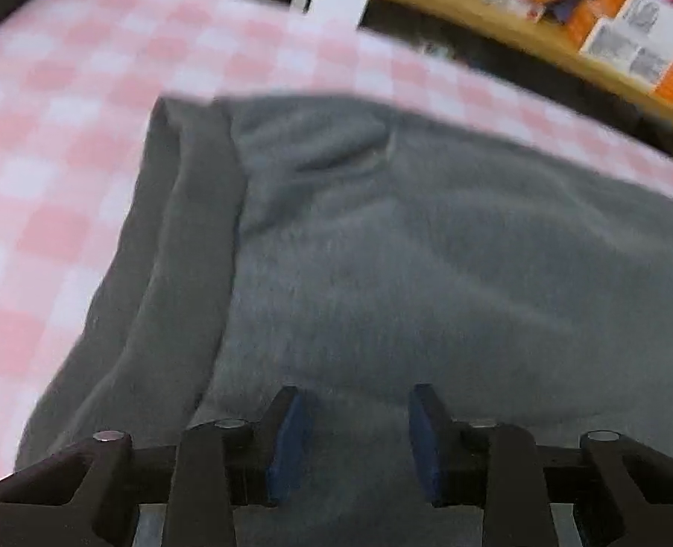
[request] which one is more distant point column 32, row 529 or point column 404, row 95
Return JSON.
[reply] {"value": "point column 404, row 95"}
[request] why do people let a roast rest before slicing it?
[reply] resting lets the juices settle back into the meat so less runs out when you cut it.
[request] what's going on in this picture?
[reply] a dark two-fingered gripper is positioned over a large grey piece of fabric lying on a pink and white checked covering, with some orange and white packages at the top right.
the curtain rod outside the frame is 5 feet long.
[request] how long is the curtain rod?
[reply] the curtain rod is 5 feet long.
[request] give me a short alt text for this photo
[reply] a gripper held over a folded grey cloth on a pink and white checked surface.
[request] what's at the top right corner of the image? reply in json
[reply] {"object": "orange and white packages on a wooden ledge"}
